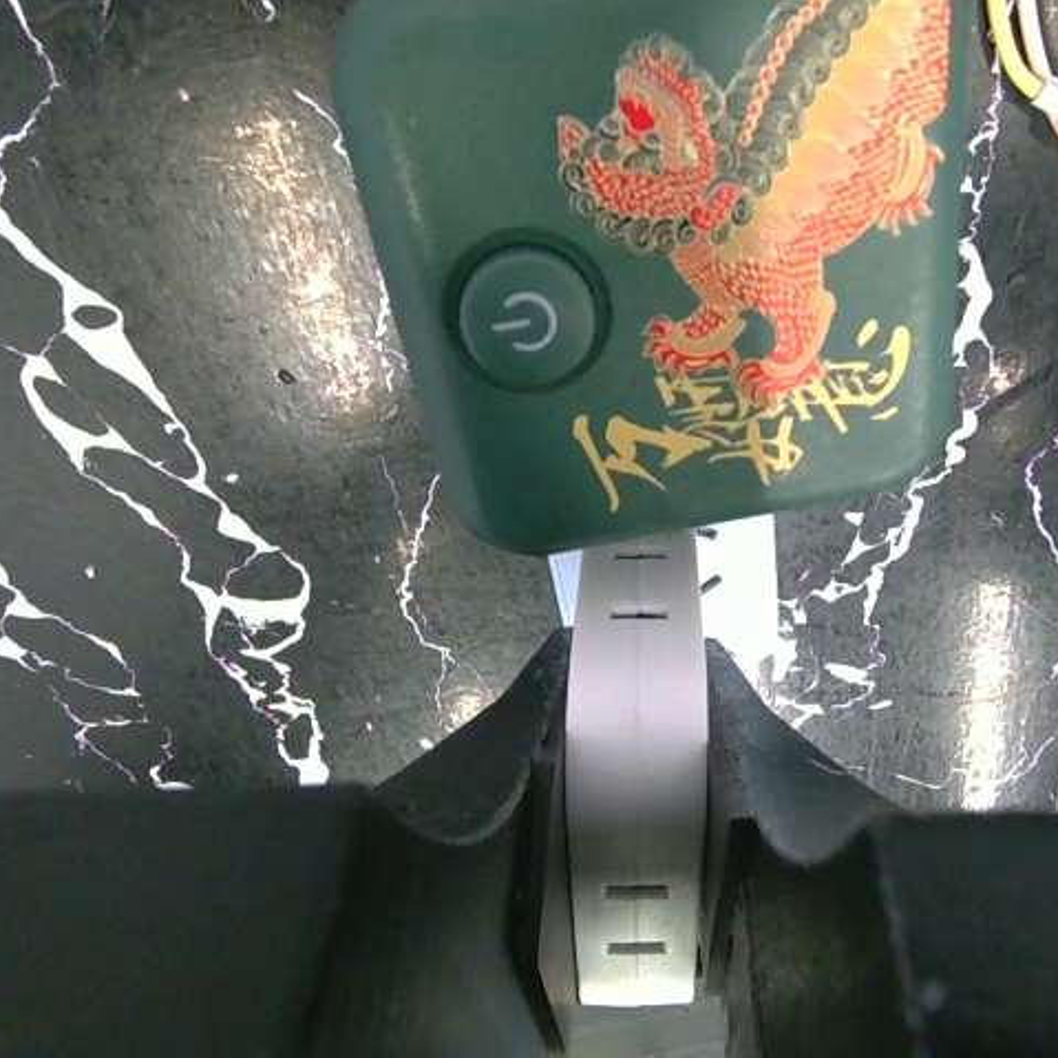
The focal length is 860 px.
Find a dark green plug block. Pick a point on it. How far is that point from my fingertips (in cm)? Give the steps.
Where the fingertips would meet: at (645, 647), depth ≈ 14.9 cm
Dark green plug block: at (665, 217), depth ≈ 7.7 cm
Ahead = object depth − fingertip depth = 7.7 − 14.9 = -7.2 cm
Right of the fingertips ≈ 0.3 cm
Down from the fingertips ≈ -4.8 cm
Distance = √(ahead² + right² + down²) = √((-7.2)² + 0.3² + (-4.8)²) = 8.7 cm
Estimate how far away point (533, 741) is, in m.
0.093
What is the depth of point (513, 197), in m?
0.075
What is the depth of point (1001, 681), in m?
0.237
